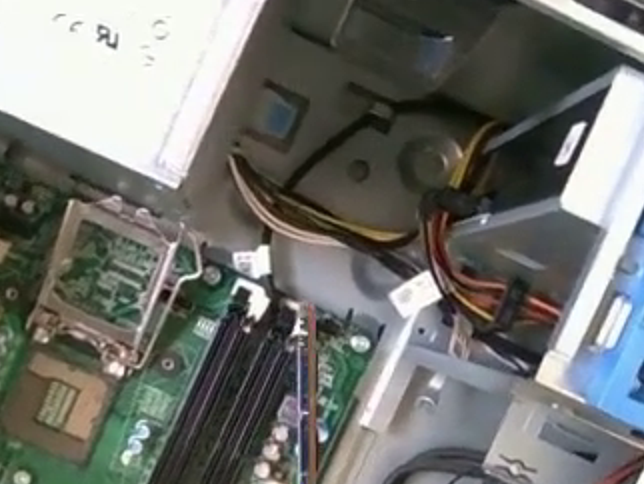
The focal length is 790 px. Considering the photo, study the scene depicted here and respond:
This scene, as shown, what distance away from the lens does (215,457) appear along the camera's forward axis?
0.336 metres

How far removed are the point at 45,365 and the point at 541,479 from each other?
0.213 metres

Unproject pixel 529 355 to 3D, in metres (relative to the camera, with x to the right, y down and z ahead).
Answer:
(0.089, 0.049, 0.345)

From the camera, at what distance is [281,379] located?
0.342 meters

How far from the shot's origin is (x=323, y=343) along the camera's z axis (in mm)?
351

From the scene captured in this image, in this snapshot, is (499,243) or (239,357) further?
(239,357)

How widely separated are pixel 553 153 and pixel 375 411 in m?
0.159

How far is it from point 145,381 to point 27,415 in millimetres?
54

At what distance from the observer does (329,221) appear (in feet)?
1.165

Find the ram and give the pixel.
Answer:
(303, 453)

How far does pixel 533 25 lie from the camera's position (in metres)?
0.228

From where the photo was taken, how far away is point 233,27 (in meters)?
0.210

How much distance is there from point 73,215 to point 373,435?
169 millimetres

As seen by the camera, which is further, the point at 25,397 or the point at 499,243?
the point at 25,397

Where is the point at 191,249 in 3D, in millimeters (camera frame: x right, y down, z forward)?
(-58, 3, 348)

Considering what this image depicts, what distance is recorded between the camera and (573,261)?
27.1 cm

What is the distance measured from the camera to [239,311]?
33.1 centimetres

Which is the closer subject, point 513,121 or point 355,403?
point 513,121
